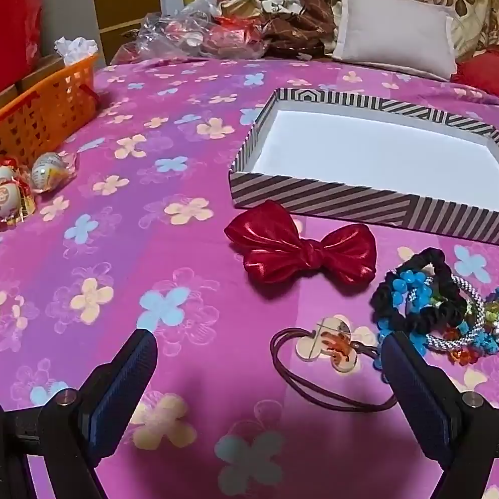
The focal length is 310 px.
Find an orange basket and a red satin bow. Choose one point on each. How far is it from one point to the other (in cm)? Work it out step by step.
Orange basket: at (22, 123), depth ≈ 29.7 cm
Red satin bow: at (303, 252), depth ≈ 20.4 cm
Gap across the image ≈ 40.5 cm
Depth gap = 29.7 - 20.4 = 9.3 cm
Total distance = √(gap across the image² + depth gap²) = √(40.5² + 9.3²) = 41.6 cm
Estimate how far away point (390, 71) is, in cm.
75.9
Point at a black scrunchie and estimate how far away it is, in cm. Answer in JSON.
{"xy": [439, 304], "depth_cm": 17.7}
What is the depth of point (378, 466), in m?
0.13
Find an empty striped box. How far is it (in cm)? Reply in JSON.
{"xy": [394, 217], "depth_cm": 23.6}
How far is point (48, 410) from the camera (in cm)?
6.1
